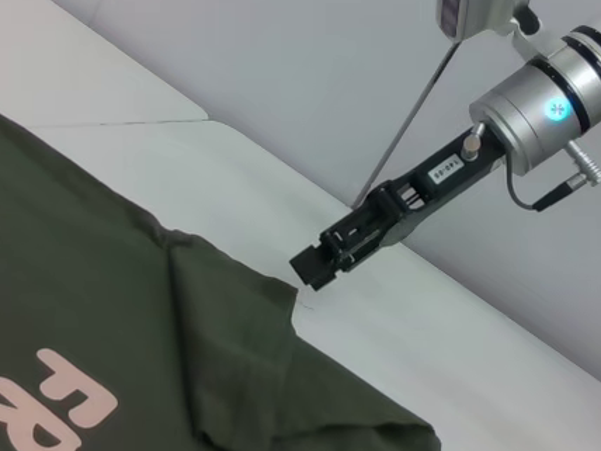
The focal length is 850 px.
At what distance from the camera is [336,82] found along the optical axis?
2.884 feet

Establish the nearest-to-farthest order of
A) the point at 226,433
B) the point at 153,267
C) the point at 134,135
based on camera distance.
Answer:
1. the point at 226,433
2. the point at 153,267
3. the point at 134,135

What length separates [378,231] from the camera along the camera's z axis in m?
0.549

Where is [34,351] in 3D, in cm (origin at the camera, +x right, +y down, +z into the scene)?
(-12.6, 6.0, 40.4)

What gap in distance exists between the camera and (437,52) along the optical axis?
32.93 inches

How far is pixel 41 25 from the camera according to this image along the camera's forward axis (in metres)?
0.882

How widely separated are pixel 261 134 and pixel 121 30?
0.681ft

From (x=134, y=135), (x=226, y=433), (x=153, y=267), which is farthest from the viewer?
(x=134, y=135)

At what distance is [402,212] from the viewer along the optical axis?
0.535 meters

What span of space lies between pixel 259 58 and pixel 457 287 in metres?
0.316

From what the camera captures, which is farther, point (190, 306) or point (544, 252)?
point (544, 252)

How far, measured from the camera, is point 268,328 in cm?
53.8

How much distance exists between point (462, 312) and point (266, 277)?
0.844 ft

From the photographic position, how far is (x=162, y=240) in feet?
1.869

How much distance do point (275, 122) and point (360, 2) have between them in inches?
6.01

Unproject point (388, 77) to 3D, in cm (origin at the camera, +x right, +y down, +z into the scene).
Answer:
(8.8, -14.8, 85.8)

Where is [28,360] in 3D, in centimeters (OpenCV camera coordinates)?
(-12.6, 6.3, 39.6)

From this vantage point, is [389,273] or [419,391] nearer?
[419,391]

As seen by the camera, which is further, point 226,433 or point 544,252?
point 544,252

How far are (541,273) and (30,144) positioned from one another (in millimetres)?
495

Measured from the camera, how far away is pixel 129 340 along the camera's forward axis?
0.454m

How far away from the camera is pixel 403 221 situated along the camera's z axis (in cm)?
54.1

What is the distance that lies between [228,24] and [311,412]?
0.544m
